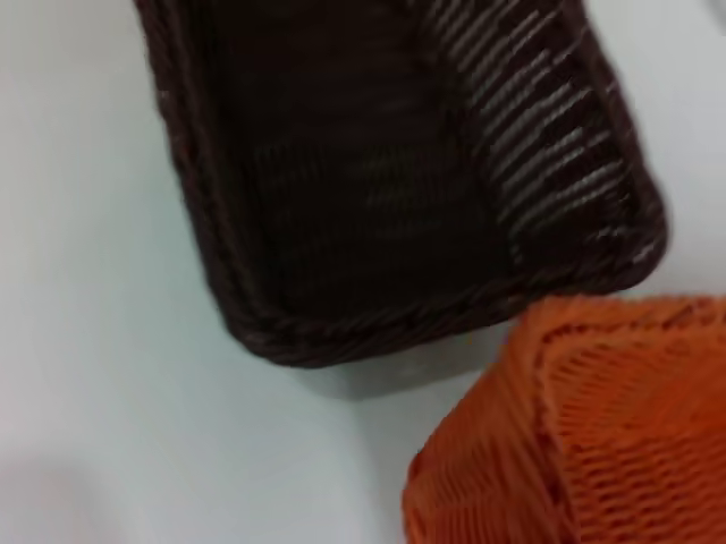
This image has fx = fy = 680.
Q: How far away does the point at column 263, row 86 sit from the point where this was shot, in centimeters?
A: I'd estimate 37.6 cm.
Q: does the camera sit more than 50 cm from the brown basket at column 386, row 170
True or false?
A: False
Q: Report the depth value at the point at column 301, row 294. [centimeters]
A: Depth: 33.7 cm.
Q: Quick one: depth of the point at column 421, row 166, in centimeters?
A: About 37.7 cm from the camera.
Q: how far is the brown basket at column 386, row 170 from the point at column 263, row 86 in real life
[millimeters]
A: That's roughly 81 mm.
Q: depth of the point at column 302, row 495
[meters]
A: Close to 0.315 m.
